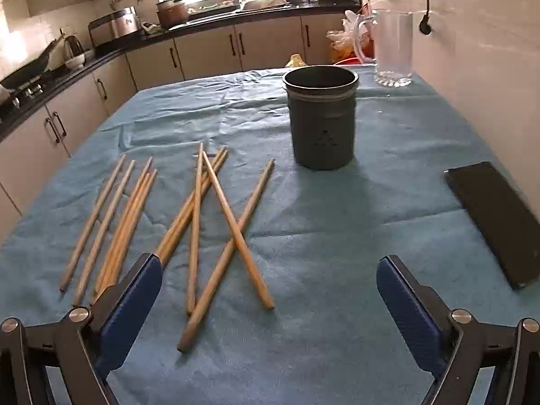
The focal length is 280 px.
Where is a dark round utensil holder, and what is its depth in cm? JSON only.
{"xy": [320, 93], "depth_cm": 25.5}
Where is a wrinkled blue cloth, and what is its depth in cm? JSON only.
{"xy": [320, 373], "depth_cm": 14.7}
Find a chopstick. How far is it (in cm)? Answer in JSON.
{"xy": [68, 275], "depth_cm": 22.4}
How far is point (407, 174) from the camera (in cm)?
28.8
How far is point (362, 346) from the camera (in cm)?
15.8
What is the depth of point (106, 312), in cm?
6.8
